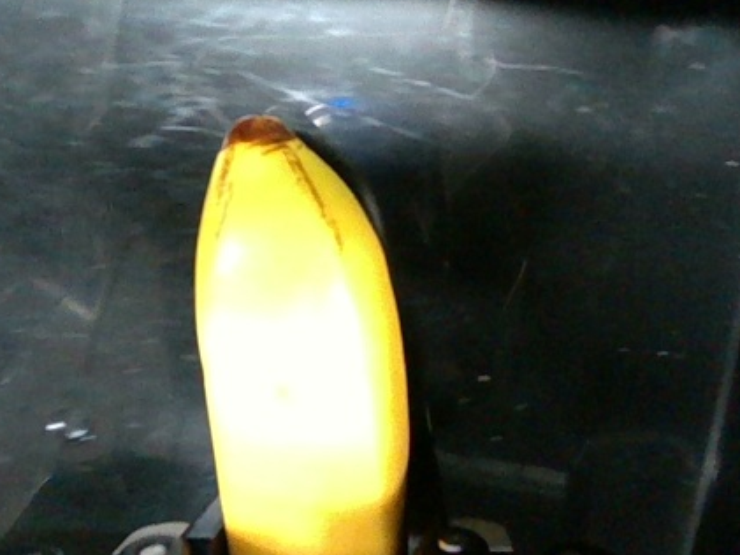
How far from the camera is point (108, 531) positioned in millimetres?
167

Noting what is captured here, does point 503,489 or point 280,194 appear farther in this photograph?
point 503,489

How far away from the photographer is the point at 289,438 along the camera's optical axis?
0.111 metres

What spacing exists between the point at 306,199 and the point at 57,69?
0.223 ft

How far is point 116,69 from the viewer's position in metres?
0.134

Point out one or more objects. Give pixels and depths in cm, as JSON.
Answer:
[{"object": "banana", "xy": [299, 389], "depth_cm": 10.9}]

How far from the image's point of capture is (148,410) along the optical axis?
0.524ft

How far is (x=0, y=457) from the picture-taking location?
16.4 centimetres

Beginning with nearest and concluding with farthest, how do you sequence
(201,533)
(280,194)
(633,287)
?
(280,194) → (201,533) → (633,287)

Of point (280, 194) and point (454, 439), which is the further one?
point (454, 439)

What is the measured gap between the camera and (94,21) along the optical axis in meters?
0.131

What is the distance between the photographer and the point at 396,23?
130mm

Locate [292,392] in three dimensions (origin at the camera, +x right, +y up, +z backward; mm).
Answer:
(-12, -18, -109)

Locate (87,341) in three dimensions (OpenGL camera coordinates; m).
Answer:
(-0.064, -0.014, -0.155)

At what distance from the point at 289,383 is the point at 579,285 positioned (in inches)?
2.79

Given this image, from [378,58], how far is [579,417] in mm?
91

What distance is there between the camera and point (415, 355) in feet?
0.496

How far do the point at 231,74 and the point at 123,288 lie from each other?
0.174 ft
